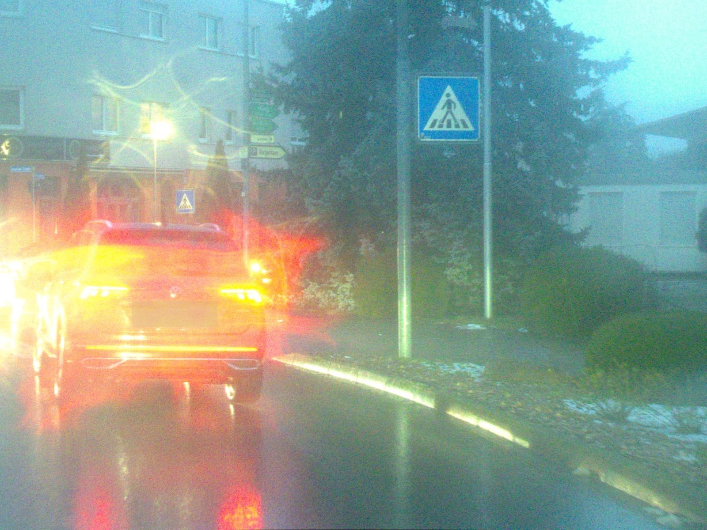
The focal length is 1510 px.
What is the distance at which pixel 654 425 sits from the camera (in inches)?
501

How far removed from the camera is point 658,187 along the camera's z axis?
49435mm

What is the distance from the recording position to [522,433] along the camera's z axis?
456 inches

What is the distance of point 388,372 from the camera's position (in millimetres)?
16353

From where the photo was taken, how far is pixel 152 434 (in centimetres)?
1246

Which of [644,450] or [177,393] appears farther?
[177,393]

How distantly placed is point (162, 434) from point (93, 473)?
2.15 ft

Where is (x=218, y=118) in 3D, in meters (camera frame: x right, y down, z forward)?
(-5.16, -5.55, 57.74)

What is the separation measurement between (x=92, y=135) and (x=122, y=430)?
126 feet

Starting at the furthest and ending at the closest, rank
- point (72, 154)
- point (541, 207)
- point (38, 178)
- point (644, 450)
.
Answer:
point (72, 154)
point (38, 178)
point (541, 207)
point (644, 450)

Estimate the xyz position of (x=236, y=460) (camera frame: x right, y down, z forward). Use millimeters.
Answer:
(-975, 1628, 12656)

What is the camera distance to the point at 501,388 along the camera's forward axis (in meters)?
15.1

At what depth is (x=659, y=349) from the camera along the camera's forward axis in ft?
47.4

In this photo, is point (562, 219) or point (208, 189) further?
point (208, 189)

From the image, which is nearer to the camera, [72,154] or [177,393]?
[177,393]

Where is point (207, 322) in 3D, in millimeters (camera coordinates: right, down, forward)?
(-1218, 472, 12615)

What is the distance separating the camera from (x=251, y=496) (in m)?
12.7

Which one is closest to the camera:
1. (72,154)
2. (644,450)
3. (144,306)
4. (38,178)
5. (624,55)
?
(644,450)

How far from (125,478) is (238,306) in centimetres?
168

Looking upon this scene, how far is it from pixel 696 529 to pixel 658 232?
42258 millimetres

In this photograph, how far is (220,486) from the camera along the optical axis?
1257cm

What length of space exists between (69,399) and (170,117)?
4260 cm

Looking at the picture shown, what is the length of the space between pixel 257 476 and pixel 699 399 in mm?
3689
